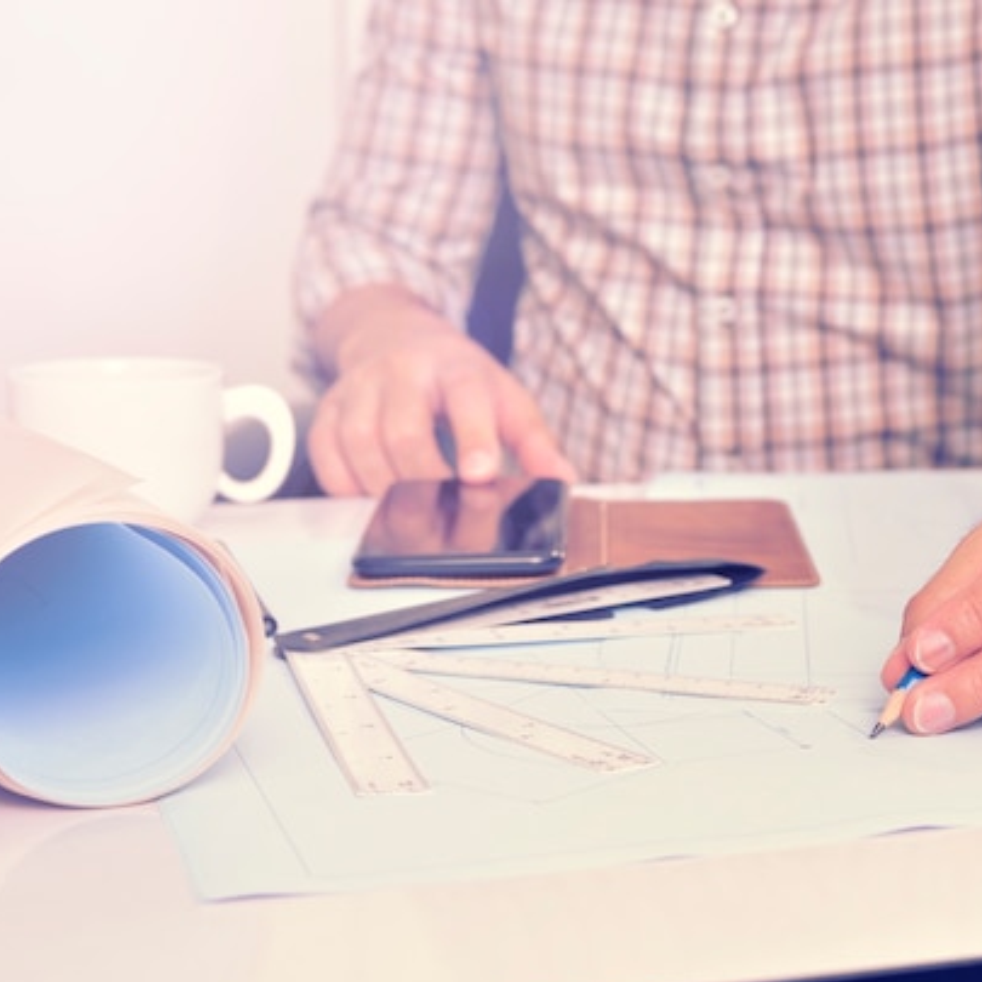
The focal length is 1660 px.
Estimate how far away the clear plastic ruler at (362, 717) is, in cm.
57.9
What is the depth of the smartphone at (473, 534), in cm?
84.0
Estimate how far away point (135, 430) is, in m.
0.862
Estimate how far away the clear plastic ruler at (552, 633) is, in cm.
69.2
